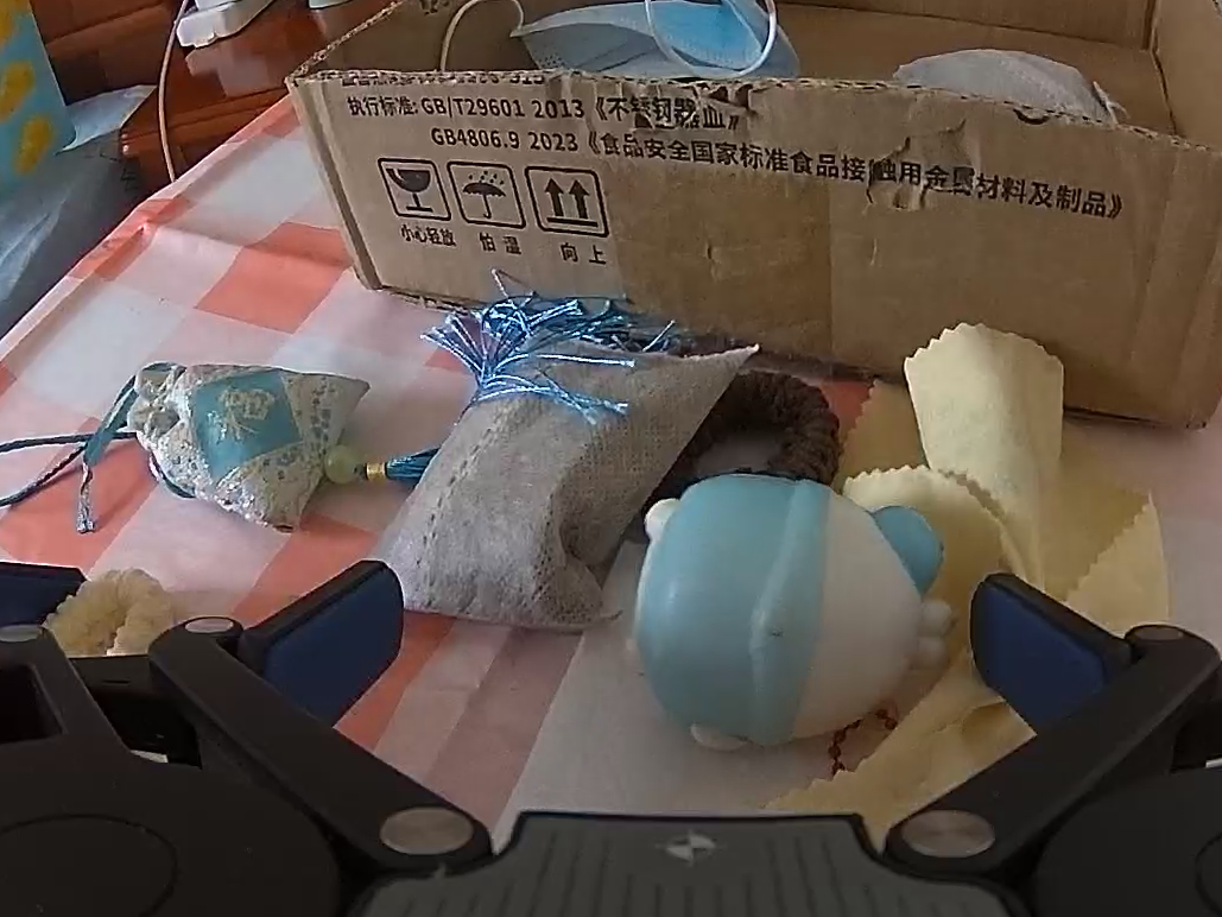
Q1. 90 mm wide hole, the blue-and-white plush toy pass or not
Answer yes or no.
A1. Yes.

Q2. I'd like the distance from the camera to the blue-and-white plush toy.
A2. 126 mm.

